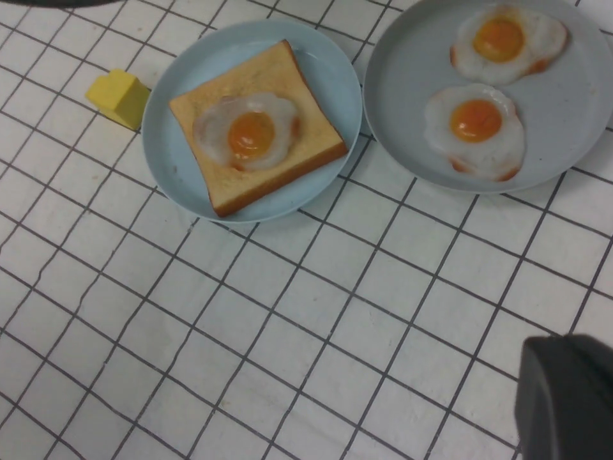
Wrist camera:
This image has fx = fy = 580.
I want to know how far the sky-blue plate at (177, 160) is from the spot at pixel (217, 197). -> Roughly 6.5 centimeters
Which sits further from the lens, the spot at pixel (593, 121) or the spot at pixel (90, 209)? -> The spot at pixel (90, 209)
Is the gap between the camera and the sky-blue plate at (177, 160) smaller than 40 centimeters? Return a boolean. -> False
